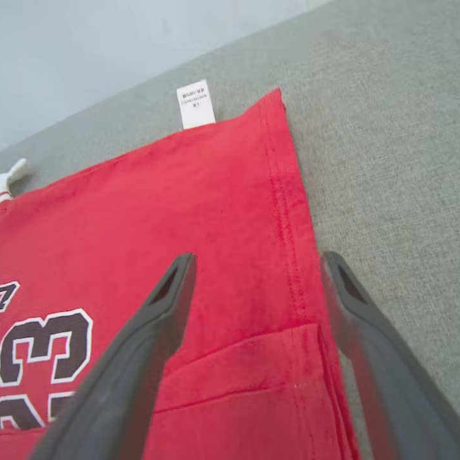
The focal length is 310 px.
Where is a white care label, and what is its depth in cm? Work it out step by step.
Position in the image: (193, 94)
Endpoints: (191, 84), (199, 125)
Size in the image = sqrt((199 - 191)^2 + (125 - 84)^2) = 42 px
Real size: about 3.0 cm
Distance = focal length * real size / size in the image = 310 * 3.0 / 42 = 22.1 cm
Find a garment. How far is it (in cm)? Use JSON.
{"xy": [25, 278], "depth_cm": 22.1}
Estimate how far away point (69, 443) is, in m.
0.051
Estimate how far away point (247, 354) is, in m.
0.145
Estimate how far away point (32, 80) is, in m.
0.489
